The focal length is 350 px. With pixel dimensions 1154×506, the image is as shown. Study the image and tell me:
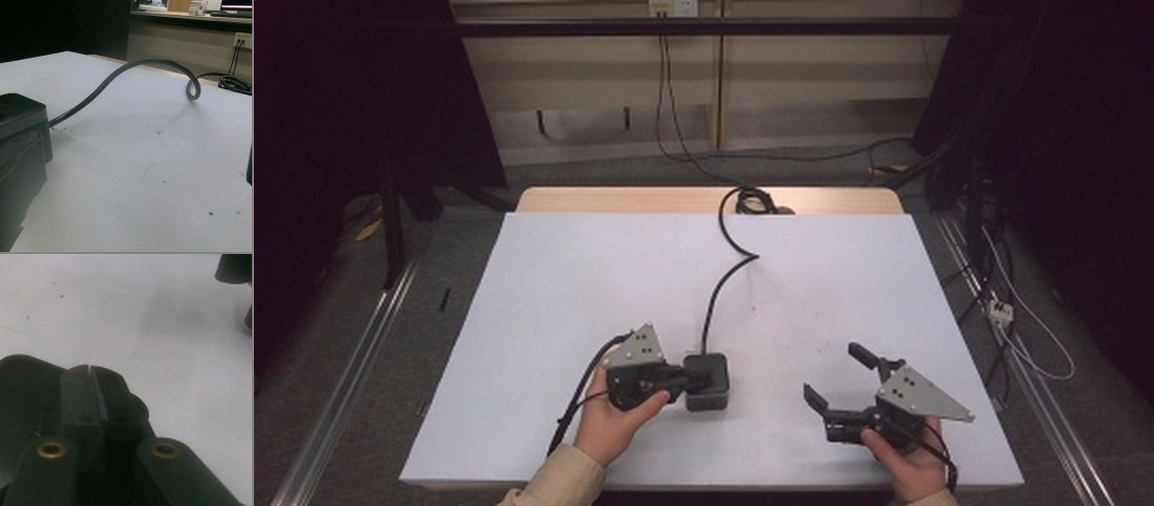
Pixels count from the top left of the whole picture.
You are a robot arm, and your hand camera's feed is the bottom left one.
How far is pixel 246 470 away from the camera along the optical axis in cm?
20.5

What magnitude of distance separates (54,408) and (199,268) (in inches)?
13.77

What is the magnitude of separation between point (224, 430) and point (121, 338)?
96mm

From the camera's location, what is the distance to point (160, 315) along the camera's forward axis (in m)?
0.306

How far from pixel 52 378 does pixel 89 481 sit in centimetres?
5.8

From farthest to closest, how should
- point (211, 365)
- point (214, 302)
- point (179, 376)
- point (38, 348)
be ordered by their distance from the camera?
point (214, 302), point (211, 365), point (179, 376), point (38, 348)

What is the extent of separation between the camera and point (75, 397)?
0.090 meters

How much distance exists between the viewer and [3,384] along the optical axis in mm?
116

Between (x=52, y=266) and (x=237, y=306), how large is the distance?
18.1cm

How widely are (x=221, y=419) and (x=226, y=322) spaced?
127 millimetres

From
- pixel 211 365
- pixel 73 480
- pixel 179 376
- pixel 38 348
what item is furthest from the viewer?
pixel 211 365

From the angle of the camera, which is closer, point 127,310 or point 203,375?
point 203,375

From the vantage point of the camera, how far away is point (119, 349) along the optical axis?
0.252 m

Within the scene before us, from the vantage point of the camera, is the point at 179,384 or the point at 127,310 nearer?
the point at 179,384

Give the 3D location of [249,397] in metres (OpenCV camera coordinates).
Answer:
(0.082, 0.012, 0.256)

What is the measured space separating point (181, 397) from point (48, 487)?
0.180 meters

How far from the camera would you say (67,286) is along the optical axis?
29.9 cm

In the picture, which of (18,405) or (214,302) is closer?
(18,405)

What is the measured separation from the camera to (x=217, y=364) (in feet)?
0.900

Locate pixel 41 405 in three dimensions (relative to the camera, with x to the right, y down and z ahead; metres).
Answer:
(-0.027, 0.008, 0.108)

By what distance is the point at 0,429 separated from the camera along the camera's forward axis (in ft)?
0.334

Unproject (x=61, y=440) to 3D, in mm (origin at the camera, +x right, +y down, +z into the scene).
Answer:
(-14, 13, 74)

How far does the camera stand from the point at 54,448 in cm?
7.2
